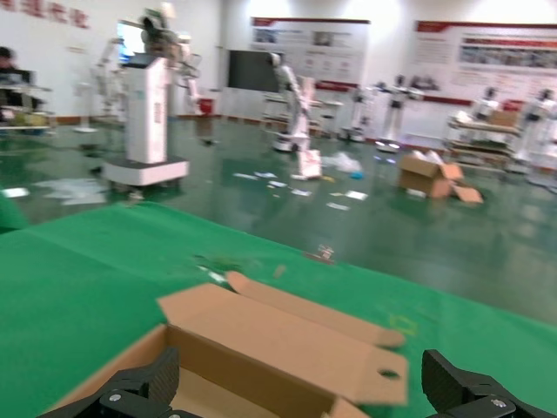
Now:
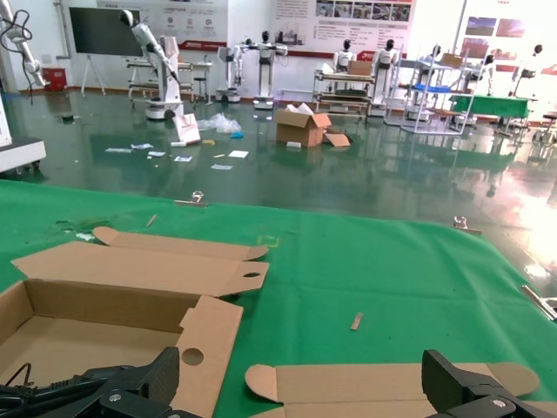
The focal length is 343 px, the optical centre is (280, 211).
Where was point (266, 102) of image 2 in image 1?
[390, 144]
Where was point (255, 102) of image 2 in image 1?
[379, 143]
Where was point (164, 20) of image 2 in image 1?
[304, 62]
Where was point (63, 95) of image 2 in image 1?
[208, 121]
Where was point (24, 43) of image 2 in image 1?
[192, 80]
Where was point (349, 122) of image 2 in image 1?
[481, 175]
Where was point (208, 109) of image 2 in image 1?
[331, 146]
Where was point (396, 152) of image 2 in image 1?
[537, 216]
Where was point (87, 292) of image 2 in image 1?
[219, 354]
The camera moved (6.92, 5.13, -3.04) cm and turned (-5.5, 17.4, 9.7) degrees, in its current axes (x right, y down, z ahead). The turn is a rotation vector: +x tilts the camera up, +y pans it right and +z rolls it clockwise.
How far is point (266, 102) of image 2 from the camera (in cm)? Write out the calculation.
Match in image 1: (390, 144)
Lens distortion: small
Corrected for the turn = (390, 144) rotated by (5.5, -17.4, -9.7) degrees = (269, 104)
Disparity in x = 269 − 266 = 3 px, too small to triangulate
Depth ≈ 579.4 cm
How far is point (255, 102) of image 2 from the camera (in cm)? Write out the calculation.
Match in image 1: (379, 143)
Lens distortion: small
Corrected for the turn = (379, 143) rotated by (5.5, -17.4, -9.7) degrees = (258, 104)
Disparity in x = 258 − 255 = 3 px, too small to triangulate
Depth ≈ 583.6 cm
